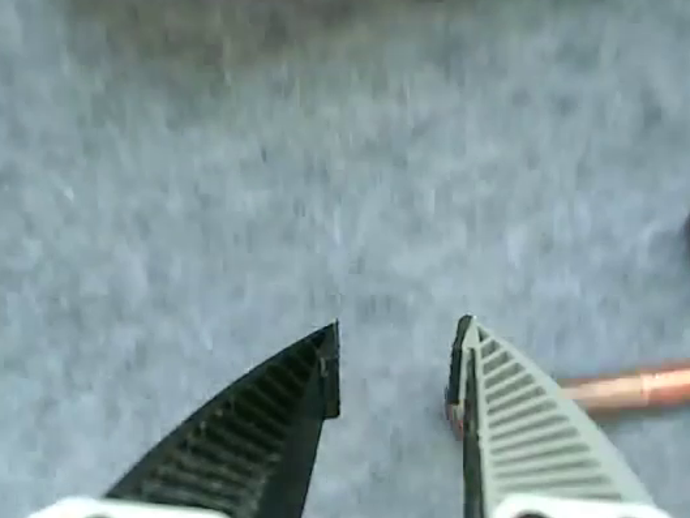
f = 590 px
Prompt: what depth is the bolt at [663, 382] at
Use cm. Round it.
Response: 14

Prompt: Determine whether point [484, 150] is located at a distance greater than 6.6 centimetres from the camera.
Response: yes

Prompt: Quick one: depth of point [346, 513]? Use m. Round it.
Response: 0.15

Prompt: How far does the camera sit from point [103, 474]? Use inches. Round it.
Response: 6

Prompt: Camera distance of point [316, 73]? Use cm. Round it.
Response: 13

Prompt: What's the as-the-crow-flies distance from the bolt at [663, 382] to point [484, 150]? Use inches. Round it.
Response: 3

